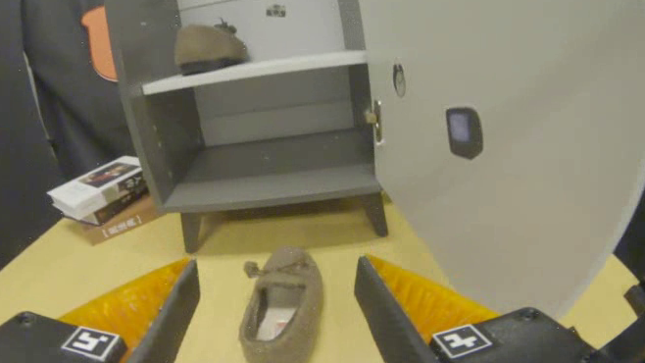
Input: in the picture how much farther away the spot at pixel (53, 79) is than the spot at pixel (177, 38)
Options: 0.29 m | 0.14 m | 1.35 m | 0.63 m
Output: 0.29 m
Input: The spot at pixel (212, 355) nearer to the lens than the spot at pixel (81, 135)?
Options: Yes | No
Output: Yes
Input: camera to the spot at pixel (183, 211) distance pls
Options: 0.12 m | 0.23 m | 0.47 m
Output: 0.47 m
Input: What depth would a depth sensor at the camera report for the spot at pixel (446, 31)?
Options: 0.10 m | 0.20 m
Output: 0.20 m
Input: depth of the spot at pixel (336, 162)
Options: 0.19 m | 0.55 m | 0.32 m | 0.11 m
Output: 0.55 m
